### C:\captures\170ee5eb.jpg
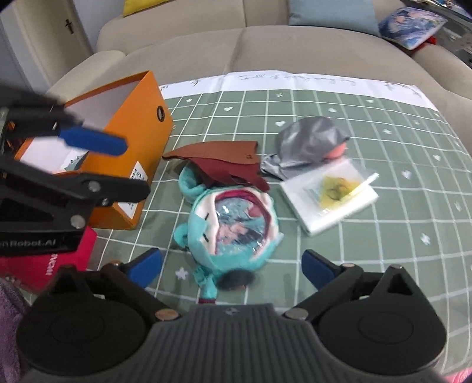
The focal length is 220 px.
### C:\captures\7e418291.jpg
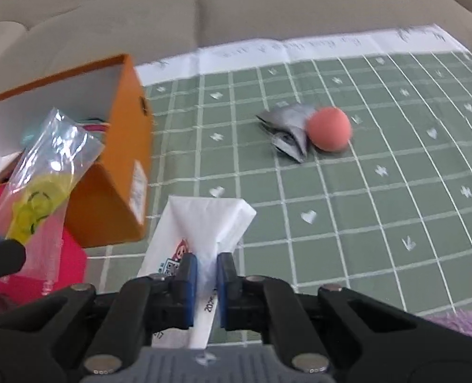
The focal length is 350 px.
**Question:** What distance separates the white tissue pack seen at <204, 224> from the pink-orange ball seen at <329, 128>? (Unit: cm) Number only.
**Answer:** 26.2

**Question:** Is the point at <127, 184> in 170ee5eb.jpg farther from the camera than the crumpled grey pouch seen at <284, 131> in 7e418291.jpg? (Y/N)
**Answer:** N

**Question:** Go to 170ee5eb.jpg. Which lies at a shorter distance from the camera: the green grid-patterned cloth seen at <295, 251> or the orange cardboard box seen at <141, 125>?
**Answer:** green grid-patterned cloth

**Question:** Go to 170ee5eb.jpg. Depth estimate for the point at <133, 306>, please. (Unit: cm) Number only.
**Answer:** 6.5

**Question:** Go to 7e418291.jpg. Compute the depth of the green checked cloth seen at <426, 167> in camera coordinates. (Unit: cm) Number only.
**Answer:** 35.8

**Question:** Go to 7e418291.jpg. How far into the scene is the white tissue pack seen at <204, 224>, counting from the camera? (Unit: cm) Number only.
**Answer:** 15.4

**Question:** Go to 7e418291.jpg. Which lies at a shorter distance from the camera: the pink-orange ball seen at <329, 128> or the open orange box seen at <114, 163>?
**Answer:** open orange box

